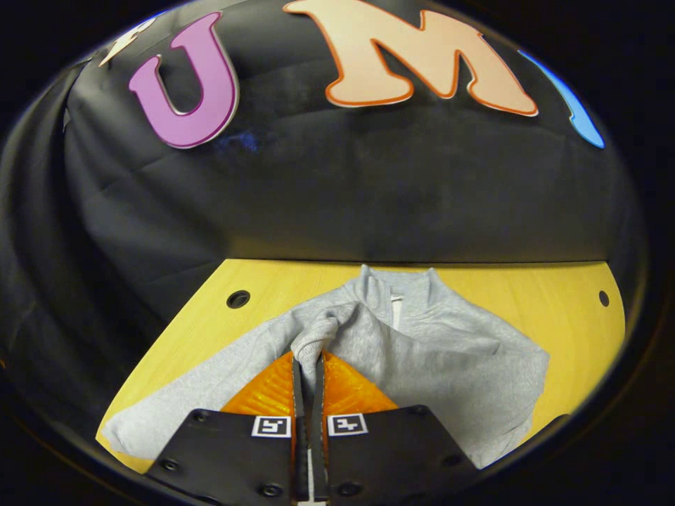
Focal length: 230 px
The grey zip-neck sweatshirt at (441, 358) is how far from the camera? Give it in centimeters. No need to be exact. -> Roughly 23 cm.
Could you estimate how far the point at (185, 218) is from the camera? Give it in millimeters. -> The point at (185, 218) sits about 416 mm away.
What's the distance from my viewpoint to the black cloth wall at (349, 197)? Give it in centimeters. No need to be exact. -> The camera is 37 cm from the black cloth wall at (349, 197).
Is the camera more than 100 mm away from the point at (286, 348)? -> Yes
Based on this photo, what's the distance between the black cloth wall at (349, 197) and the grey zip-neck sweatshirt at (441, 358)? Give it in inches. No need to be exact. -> That's roughly 12 in.
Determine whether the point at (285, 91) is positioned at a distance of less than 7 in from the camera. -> No
